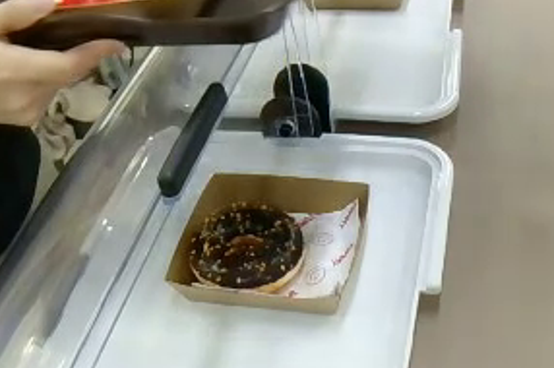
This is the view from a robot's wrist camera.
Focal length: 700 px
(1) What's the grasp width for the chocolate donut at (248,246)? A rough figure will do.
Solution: 92 millimetres
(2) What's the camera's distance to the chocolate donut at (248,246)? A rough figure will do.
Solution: 560 millimetres
